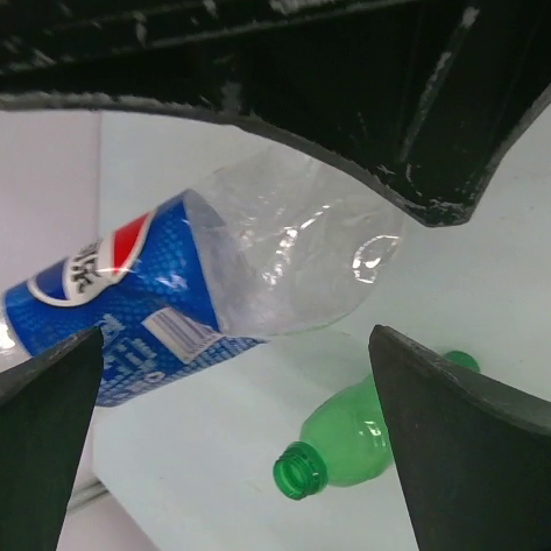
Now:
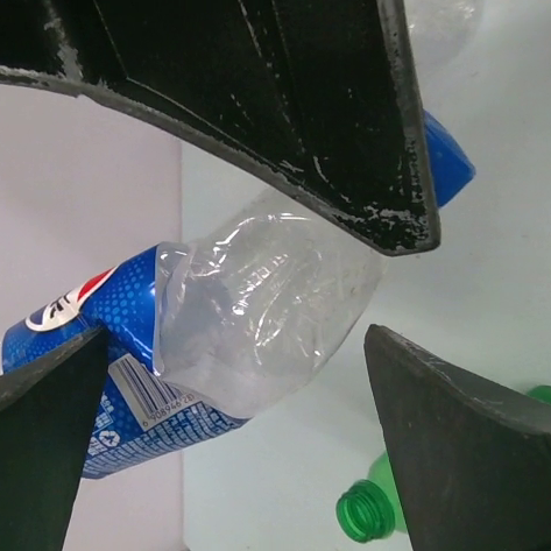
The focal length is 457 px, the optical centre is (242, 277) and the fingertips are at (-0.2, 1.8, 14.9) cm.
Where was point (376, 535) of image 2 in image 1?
[311, 492]
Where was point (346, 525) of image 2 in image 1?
[281, 484]
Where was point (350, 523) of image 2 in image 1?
[285, 482]
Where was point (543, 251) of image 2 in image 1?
[476, 230]
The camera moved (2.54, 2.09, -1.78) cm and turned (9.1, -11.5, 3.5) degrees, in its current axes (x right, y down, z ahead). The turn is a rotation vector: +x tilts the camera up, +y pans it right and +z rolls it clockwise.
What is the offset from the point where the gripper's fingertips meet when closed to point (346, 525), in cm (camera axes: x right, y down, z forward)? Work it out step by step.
Same point in image 1: (281, 484)
Lens distortion: small
Without the rotation = (281, 484) rotated by (-9.1, 11.5, -3.5) degrees = (402, 585)
Parallax in y = 585 - 525 = 60 px
Pixels from centre = 585 - 277 = 308 px
Depth = (focal length * move down - pixels from centre * move ahead) / parallax = (457 * 2.09 - 308 * (-1.78)) / 60 = (955.13 - (-548.24)) / 60 = 1503.37 / 60 = 25.1 cm
Right of the camera ~ 5.7 cm
Down from the camera ~ 13.9 cm
From the fingertips = (right, down, depth) - fingertips = (5.7, 13.9, 25.1) - (-0.2, 1.8, 14.9) = (5.9, 12.1, 10.2) cm
Would the fingertips close on that exact spot? no
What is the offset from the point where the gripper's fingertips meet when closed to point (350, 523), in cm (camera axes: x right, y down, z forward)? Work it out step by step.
Same point in image 1: (285, 482)
Lens distortion: small
Without the rotation = (285, 482) rotated by (-9.1, 11.5, -3.5) degrees = (406, 583)
Parallax in y = 583 - 523 = 60 px
Pixels from centre = 583 - 277 = 306 px
Depth = (focal length * move down - pixels from centre * move ahead) / parallax = (457 * 2.09 - 306 * (-1.78)) / 60 = (955.13 - (-544.68)) / 60 = 1499.81 / 60 = 25.0 cm
Right of the camera = (x - centre x) * depth / focal length = (350 - 242) * 25.0 / 457 = 5.9 cm
Down from the camera = (y - centre y) * depth / focal length = (523 - 277) * 25.0 / 457 = 13.5 cm
From the fingertips = (right, down, depth) - fingertips = (5.9, 13.5, 25.0) - (-0.2, 1.8, 14.9) = (6.1, 11.7, 10.1) cm
Would the fingertips close on that exact spot? no
